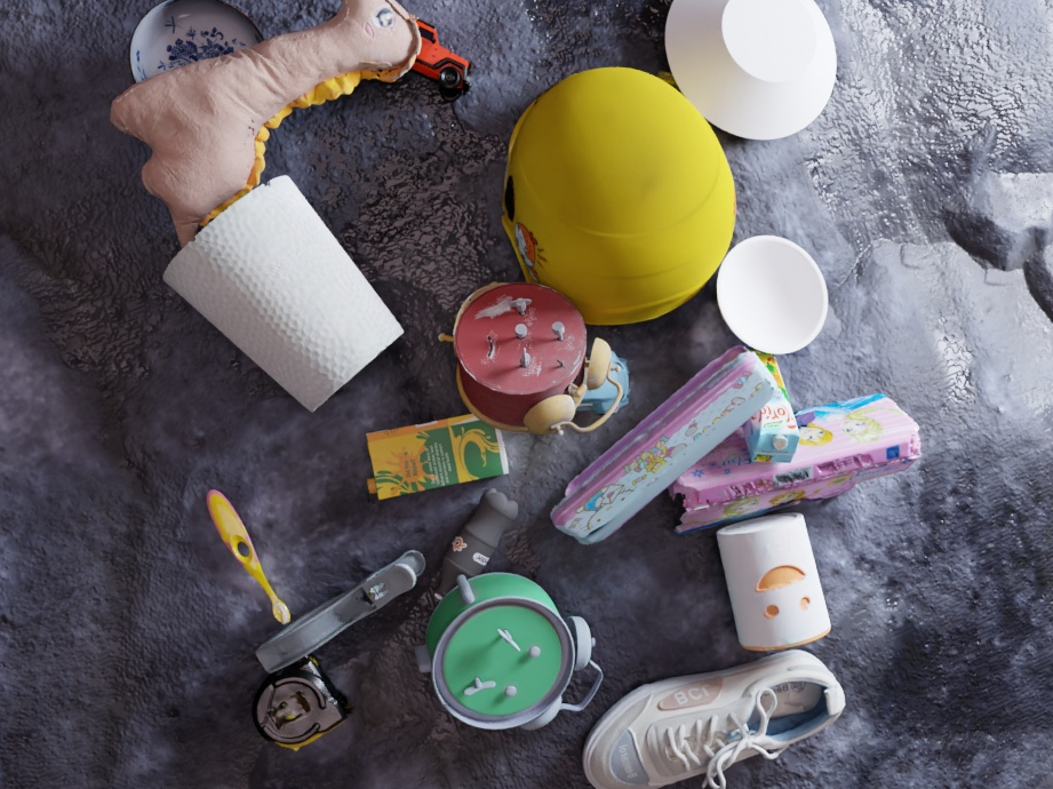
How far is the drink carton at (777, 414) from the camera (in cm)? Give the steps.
Edges: (755, 352), (780, 462)
Real size ~ 10.1 cm
Size in the image = sqrt((780 - 755)**2 + (462 - 352)**2) = 113 px
Focal length ~ 1050 px
Distance = focal length * real size / size in the image = 1050 * 10.1 / 113 = 93.8 cm
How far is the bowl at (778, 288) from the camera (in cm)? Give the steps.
Edges: (772, 235), (772, 355)
Real size ~ 11.1 cm
Size in the image = 355 - 235 = 120 px
Distance = focal length * real size / size in the image = 1050 * 11.1 / 120 = 97.1 cm
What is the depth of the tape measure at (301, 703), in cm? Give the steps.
Edges: (257, 730), (331, 682)
Real size ~ 7.6 cm
Size in the image = sqrt((331 - 257)**2 + (730 - 682)**2) = 88 px
Distance = focal length * real size / size in the image = 1050 * 7.6 / 88 = 90.7 cm
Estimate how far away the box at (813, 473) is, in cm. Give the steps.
Edges: (671, 490), (918, 428)
Real size ~ 23.3 cm
Size in the image = sqrt((918 - 671)**2 + (490 - 428)**2) = 255 px
Distance = focal length * real size / size in the image = 1050 * 23.3 / 255 = 95.9 cm
